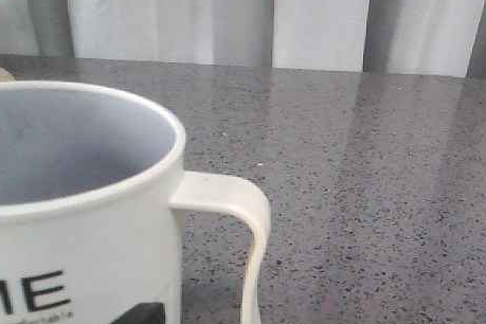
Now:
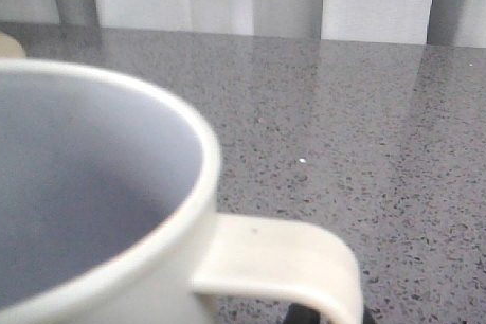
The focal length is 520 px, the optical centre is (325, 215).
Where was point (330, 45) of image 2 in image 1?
[281, 72]
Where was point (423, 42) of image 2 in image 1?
[359, 70]
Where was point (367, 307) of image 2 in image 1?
[313, 264]
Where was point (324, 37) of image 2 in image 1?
[275, 66]
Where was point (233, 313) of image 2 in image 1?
[212, 271]
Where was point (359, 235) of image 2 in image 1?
[306, 217]
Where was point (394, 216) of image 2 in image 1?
[334, 204]
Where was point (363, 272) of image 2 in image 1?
[310, 242]
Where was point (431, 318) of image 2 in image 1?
[360, 270]
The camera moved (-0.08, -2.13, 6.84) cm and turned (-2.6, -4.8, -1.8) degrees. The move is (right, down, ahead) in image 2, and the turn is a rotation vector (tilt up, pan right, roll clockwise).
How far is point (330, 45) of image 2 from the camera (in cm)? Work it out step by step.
In image 1: (281, 72)
Lens distortion: small
Without the rotation = (281, 72) rotated by (2.6, 4.8, 1.8) degrees = (329, 46)
Disparity in x = 329 - 330 = -1 px, too small to triangulate
Estimated depth ~ 44.5 cm
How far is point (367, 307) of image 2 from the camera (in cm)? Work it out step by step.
In image 1: (313, 264)
Lens distortion: small
Without the rotation = (313, 264) rotated by (2.6, 4.8, 1.8) degrees = (355, 241)
Disparity in y = 241 - 307 = -66 px
Pixels from centre = 241 - 215 = 26 px
Depth = (focal length * move down - pixels from centre * move ahead) / disparity = (520 * (-2.13) - 26 * 6.84) / (-66) = (-1107.6 - 177.84) / (-66) = -1285.44 / (-66) = 19.5 cm
